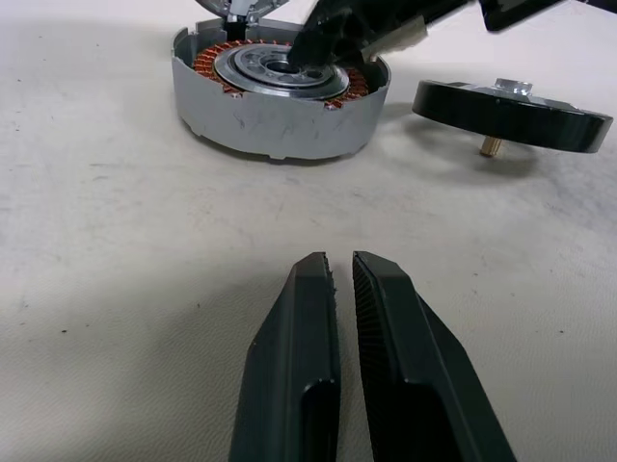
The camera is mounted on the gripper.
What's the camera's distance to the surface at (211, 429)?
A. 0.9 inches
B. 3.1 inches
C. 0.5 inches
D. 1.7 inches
B
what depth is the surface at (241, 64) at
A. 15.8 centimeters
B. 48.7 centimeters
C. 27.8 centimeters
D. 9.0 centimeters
A
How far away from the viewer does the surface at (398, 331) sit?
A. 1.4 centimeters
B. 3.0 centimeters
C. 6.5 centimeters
C
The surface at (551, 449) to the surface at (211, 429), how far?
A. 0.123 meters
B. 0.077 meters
B
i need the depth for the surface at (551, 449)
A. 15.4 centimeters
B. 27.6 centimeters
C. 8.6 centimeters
C
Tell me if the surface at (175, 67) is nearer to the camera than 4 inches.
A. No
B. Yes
A
